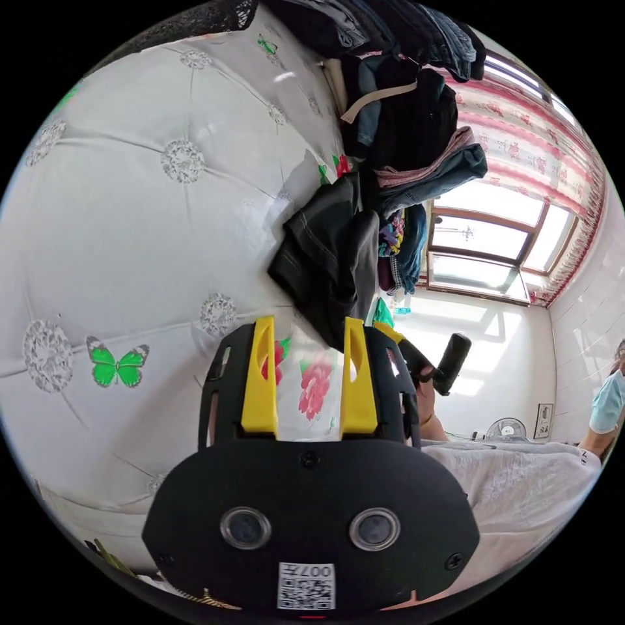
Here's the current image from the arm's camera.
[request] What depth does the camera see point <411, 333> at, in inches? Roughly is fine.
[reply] Maybe 90 inches.
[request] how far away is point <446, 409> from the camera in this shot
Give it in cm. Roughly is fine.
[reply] Depth: 171 centimeters.
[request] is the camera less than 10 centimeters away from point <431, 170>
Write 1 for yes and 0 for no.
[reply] 0
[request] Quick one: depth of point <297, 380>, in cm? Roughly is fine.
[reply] It's roughly 27 centimeters from the lens.
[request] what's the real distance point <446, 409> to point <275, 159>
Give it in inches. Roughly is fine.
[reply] My estimate is 103 inches.
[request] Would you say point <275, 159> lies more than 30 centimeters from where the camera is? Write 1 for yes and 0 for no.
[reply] 0
